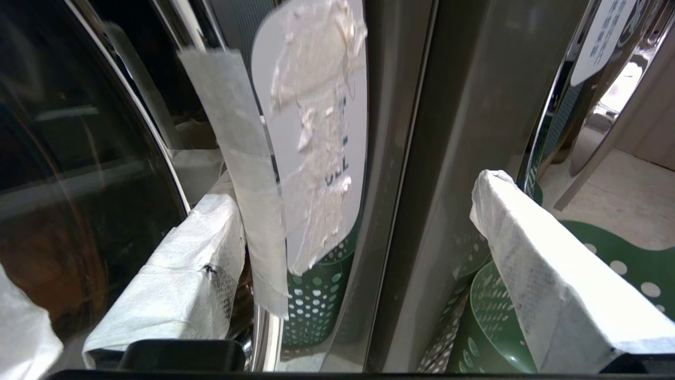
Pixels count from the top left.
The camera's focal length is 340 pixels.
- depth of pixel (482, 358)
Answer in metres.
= 0.317
